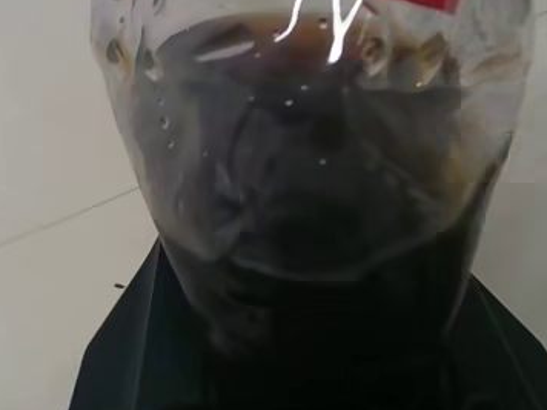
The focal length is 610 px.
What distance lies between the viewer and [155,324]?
0.219ft

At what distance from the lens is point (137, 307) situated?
7.0cm

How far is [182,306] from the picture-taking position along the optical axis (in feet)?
0.23

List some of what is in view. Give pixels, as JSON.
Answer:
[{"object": "drink", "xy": [315, 188]}]

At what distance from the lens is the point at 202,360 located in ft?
0.21

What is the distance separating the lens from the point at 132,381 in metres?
0.06

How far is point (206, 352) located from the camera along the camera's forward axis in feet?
0.21

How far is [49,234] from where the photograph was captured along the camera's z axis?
0.22m
